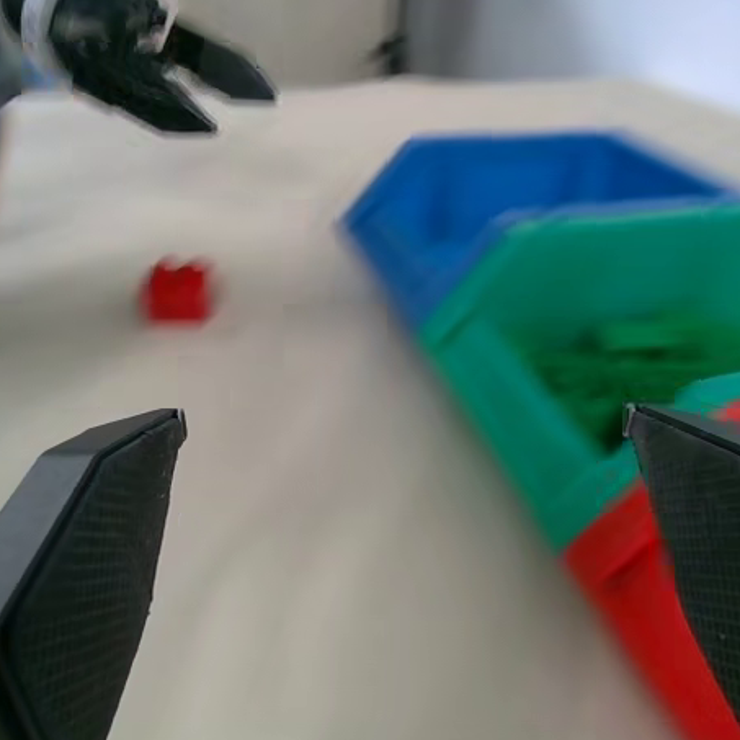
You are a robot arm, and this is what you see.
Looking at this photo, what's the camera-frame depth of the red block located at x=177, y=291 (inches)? about 12.5 inches
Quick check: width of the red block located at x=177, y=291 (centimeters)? about 3.6 centimeters
